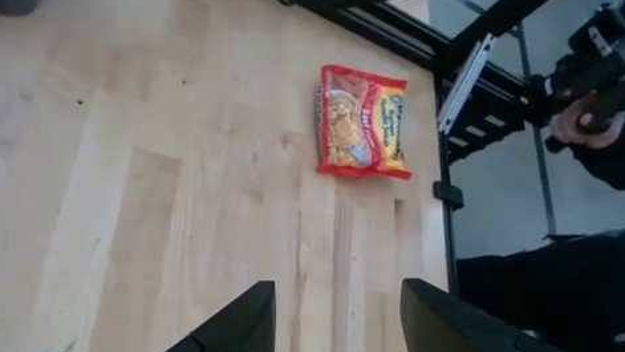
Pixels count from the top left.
* **the red-and-yellow noodle packet aperture needed:** 11 cm
* **distance camera to the red-and-yellow noodle packet:** 54 cm
